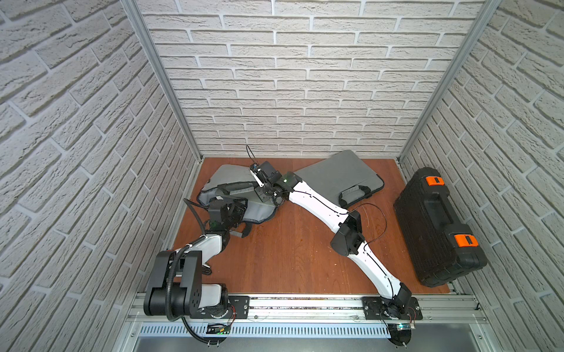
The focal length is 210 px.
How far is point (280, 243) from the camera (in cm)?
91.2
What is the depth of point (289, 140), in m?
1.19
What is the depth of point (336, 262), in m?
0.86
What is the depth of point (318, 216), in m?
0.65
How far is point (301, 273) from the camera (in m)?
0.84
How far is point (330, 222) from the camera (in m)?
0.60
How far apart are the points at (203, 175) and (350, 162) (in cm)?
80.9
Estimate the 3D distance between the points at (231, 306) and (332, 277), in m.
0.38
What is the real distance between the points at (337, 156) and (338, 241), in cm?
70.5
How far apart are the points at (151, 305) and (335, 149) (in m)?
1.06
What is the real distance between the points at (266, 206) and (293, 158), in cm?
40.3
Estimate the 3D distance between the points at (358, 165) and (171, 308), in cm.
102.2
